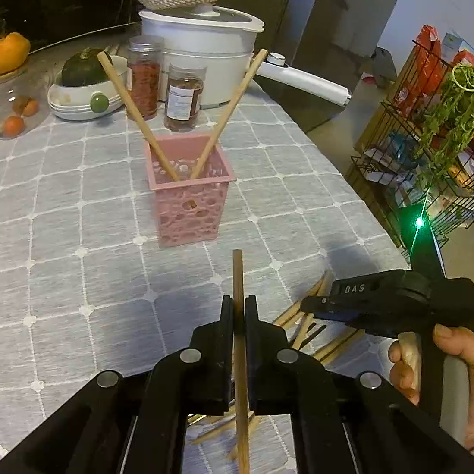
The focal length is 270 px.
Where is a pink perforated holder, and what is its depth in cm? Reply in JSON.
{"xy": [182, 224], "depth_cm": 27.0}
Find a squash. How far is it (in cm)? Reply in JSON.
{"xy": [81, 68], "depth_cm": 32.5}
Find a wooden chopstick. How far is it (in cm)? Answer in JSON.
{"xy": [261, 54], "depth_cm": 22.3}
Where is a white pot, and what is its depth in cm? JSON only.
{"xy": [213, 37], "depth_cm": 33.2}
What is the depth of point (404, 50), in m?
1.683
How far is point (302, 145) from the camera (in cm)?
46.2
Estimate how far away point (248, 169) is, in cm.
39.8
